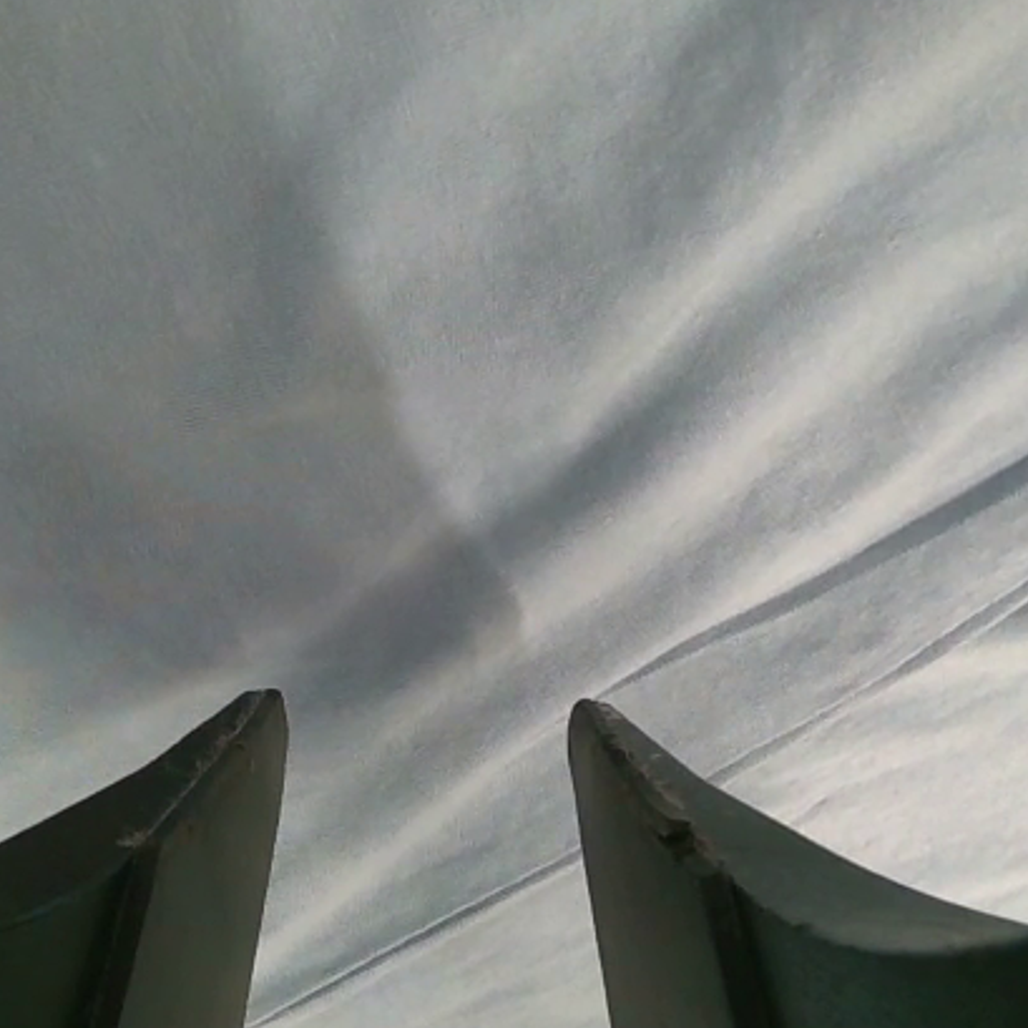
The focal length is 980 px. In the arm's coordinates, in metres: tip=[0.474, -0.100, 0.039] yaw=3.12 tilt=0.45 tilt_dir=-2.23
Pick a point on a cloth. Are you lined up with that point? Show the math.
Cloth: pixel (443, 363)
Going straight down, the gripper lands at: (389, 638)
Offset right in the picture ≈ 0.009 m
Offset up in the picture ≈ 0.047 m
Picture right, in the arm's axes = (cos(yaw), sin(yaw)) = (cos(3.12), sin(3.12)) = (-1.000, 0.022)
Picture up, in the arm's axes = (-sin(yaw), cos(yaw)) = (-0.022, -1.000)
Move = offset right × picture right + offset up × picture up = 0.009 × (-1.000, 0.022) + 0.047 × (-0.022, -1.000) = (-0.010, -0.047) m
Target = tip + move = (0.474, -0.100) + (-0.010, -0.047) = (0.464, -0.147) m
Length of the move = √((-0.010)² + (-0.047)²) = 0.048 m
Lined up (within 0.02 m)? 0.048 ≥ 0.02, so no
